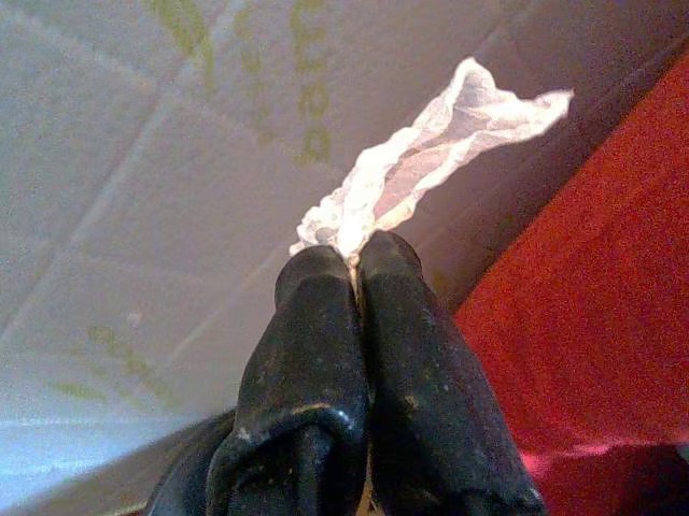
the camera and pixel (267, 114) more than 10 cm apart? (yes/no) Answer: yes
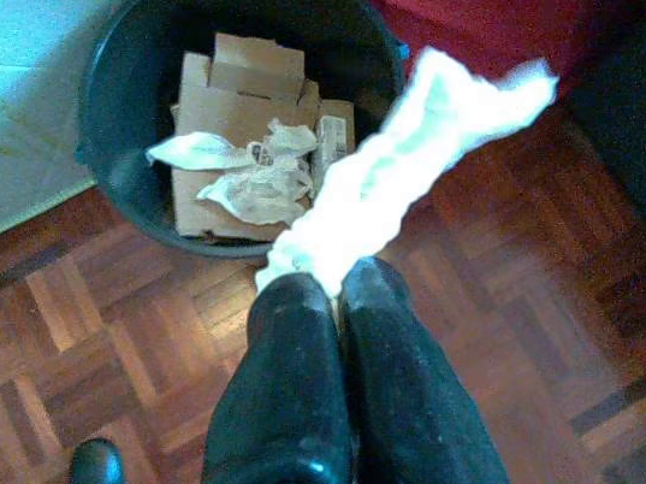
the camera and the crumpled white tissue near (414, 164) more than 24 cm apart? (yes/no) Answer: no
